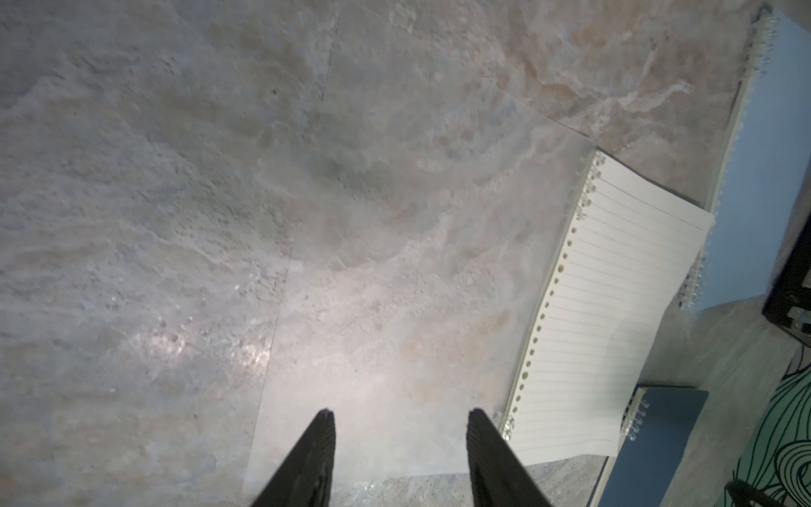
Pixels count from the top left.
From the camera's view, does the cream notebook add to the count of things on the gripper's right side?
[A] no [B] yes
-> B
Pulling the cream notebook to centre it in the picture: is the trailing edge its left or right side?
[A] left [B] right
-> B
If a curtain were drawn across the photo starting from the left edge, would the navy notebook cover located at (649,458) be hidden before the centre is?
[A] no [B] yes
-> A
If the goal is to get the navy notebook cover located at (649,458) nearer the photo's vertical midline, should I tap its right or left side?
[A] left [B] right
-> B
